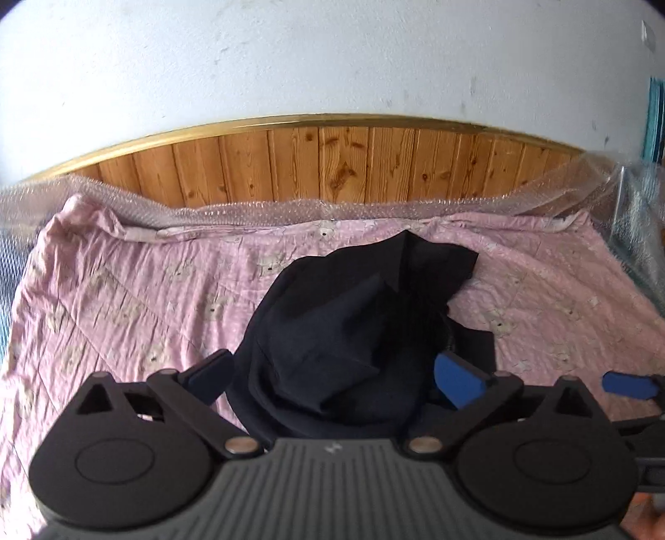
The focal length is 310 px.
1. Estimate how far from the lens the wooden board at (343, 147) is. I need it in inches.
20.8 inches
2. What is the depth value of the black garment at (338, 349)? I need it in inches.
10.6 inches
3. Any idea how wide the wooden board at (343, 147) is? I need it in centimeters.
8.7 centimeters
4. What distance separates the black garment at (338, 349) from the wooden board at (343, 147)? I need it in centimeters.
40.0 centimeters
